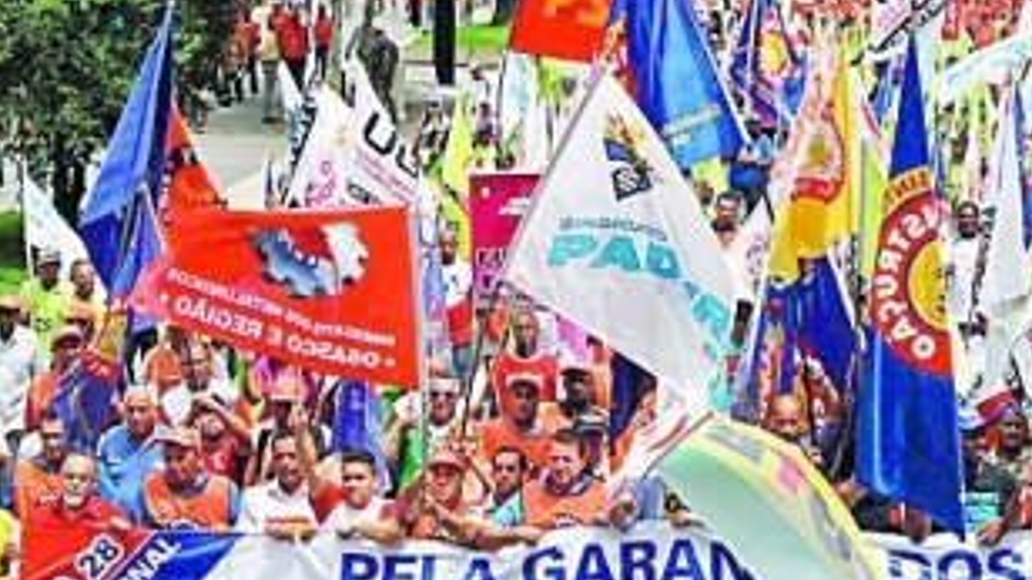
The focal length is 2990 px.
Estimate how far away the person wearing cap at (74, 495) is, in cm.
985.9
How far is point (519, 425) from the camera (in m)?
10.898
